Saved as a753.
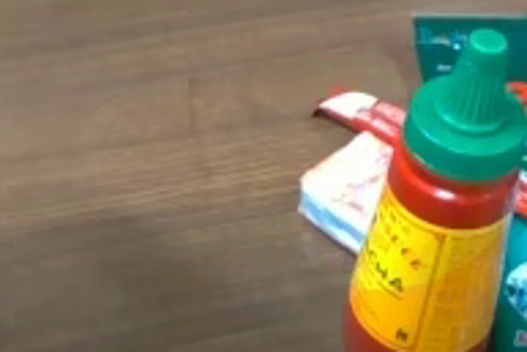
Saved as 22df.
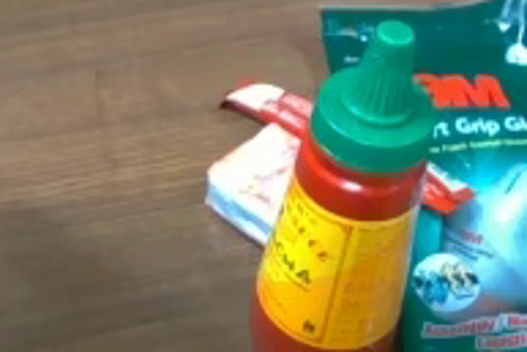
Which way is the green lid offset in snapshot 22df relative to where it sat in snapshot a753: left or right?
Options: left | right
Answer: left
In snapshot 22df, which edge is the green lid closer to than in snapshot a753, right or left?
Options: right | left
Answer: left
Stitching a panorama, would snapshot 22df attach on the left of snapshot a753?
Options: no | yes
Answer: no
